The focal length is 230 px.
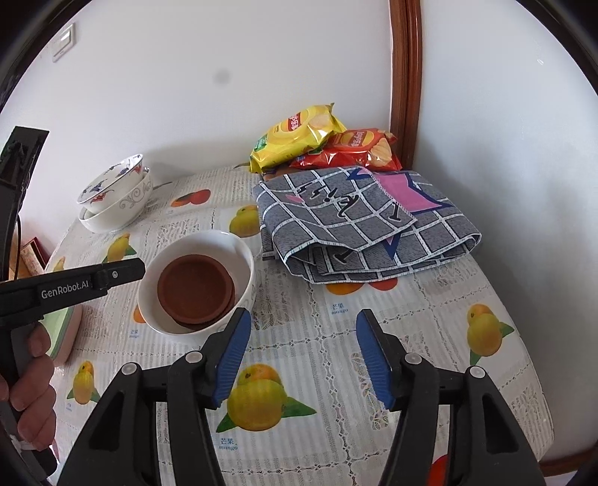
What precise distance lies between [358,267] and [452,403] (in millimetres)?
180

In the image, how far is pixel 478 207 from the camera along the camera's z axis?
34.7 cm

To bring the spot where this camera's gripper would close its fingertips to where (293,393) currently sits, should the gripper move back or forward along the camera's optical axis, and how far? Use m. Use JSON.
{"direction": "forward", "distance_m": 0.044}

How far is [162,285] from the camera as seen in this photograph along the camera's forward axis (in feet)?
0.612

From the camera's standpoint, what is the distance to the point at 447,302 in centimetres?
21.8

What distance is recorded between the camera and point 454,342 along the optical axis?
186mm

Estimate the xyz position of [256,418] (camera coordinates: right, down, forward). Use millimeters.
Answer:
(-40, 139, 157)

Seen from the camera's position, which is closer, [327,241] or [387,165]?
[327,241]

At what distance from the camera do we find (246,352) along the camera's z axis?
7.95 inches

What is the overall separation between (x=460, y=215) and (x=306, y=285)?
216 millimetres

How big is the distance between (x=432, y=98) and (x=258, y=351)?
0.571 metres

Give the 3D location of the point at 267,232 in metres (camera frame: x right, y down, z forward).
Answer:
(-0.044, -0.027, 0.272)

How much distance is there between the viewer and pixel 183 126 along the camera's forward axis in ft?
1.331

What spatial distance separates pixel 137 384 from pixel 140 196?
41.4 cm

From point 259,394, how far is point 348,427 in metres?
0.082

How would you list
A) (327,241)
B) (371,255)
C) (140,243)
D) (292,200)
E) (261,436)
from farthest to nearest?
1. (140,243)
2. (292,200)
3. (371,255)
4. (327,241)
5. (261,436)

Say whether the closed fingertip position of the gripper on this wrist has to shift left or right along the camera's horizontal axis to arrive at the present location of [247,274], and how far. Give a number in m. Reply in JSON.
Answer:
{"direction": "left", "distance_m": 0.054}

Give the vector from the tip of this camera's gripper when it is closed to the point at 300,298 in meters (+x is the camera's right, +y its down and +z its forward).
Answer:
(-0.004, 0.009, 0.109)

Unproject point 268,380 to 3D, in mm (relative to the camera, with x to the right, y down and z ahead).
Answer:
(-31, 112, 182)

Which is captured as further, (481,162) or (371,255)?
(481,162)

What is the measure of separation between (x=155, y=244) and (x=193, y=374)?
1.061 ft

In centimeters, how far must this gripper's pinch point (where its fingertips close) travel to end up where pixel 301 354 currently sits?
8.9

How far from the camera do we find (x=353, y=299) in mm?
234

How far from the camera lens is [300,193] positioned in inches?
12.05

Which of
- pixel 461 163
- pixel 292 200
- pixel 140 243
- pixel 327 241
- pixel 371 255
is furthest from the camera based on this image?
pixel 461 163

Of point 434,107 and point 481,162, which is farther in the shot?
point 434,107

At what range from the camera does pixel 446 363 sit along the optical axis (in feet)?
0.567
